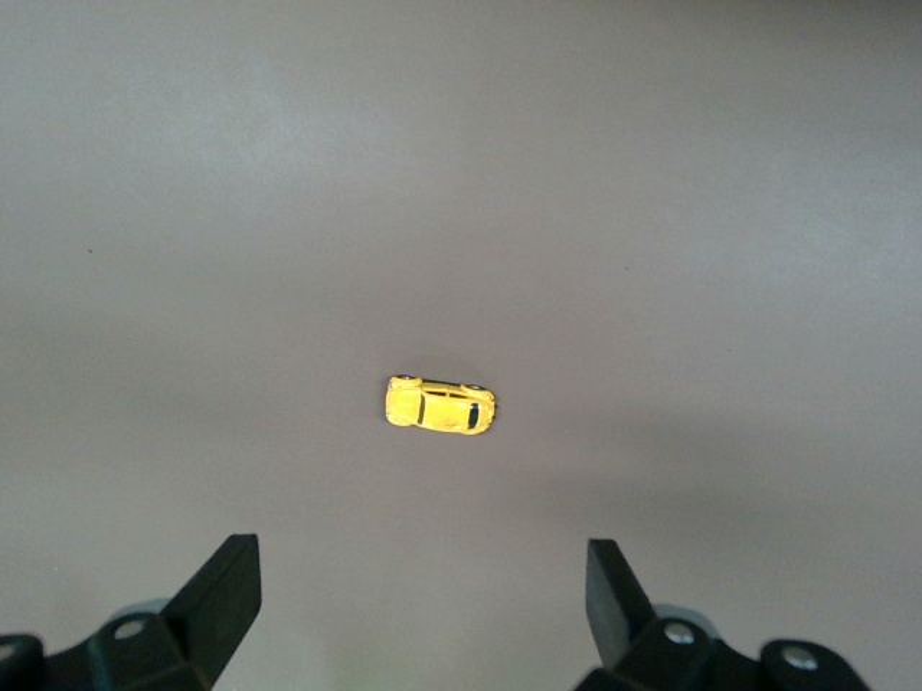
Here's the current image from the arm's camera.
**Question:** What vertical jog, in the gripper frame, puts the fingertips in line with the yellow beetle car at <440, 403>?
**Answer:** 35mm down.

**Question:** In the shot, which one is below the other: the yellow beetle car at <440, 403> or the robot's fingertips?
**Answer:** The robot's fingertips.

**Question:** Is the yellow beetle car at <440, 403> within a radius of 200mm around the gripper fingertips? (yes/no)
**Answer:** No.

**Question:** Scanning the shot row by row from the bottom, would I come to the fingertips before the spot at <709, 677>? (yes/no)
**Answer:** No.

